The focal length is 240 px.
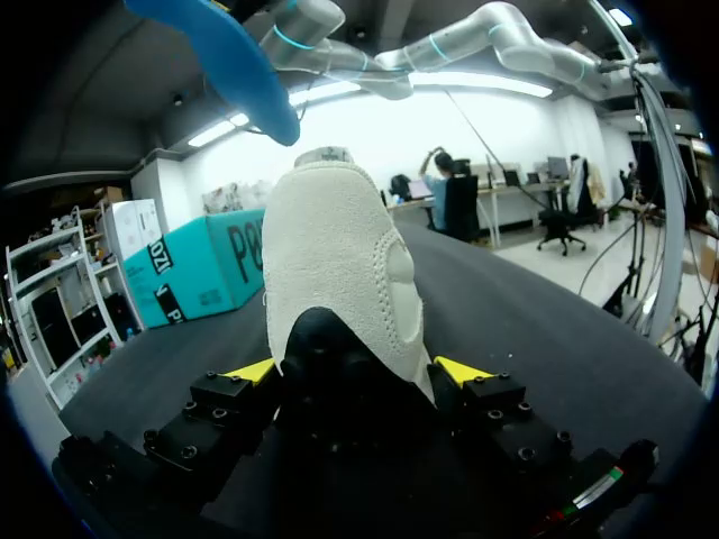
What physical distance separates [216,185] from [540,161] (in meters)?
5.474

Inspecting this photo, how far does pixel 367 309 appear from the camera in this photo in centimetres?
8.4

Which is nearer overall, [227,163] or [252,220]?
[252,220]

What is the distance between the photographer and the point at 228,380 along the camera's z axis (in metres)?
0.070

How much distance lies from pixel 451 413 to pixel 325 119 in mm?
3590

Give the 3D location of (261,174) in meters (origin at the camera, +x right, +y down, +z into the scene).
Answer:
(-1.431, -1.460, 3.004)

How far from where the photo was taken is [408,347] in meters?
0.088

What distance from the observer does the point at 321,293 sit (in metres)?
0.082

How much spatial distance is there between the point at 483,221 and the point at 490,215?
0.543ft

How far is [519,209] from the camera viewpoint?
10.585 ft

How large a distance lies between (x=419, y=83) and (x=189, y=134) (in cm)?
346.1

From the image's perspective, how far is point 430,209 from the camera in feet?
7.601

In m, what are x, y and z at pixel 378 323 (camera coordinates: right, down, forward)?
(0.006, 0.017, 0.084)

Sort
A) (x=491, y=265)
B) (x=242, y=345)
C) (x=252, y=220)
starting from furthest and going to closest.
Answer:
(x=252, y=220) > (x=491, y=265) > (x=242, y=345)

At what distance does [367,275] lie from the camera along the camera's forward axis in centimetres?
8.9

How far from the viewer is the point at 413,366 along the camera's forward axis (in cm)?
8.7

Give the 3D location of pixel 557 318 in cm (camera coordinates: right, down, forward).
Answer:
(15.7, 3.4, 13.8)

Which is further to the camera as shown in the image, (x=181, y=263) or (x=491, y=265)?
(x=181, y=263)

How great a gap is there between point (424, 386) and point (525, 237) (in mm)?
3715

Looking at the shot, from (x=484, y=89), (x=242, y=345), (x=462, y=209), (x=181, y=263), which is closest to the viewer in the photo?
(x=242, y=345)

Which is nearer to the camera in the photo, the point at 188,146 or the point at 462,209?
the point at 462,209

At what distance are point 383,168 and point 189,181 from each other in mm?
3167

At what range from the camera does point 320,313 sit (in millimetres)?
78
